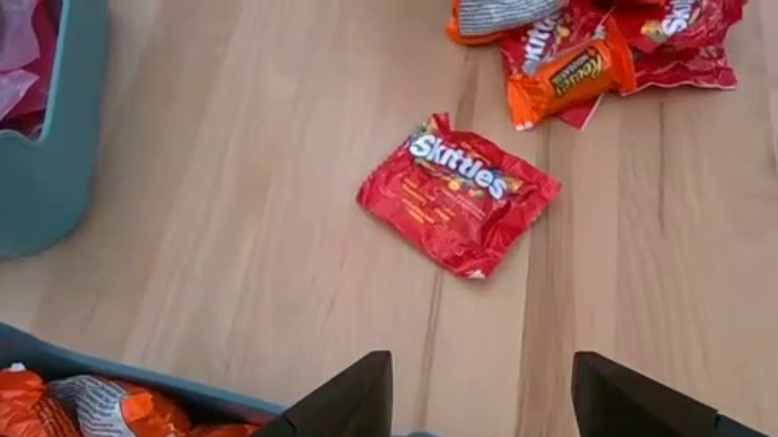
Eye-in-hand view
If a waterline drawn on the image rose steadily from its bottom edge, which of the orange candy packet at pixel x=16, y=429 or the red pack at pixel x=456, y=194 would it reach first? the orange candy packet
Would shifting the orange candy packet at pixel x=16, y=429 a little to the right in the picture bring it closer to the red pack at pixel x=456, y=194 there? yes
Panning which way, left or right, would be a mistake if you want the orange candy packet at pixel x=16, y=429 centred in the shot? right
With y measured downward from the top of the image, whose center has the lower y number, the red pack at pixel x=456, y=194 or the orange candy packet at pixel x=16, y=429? the red pack
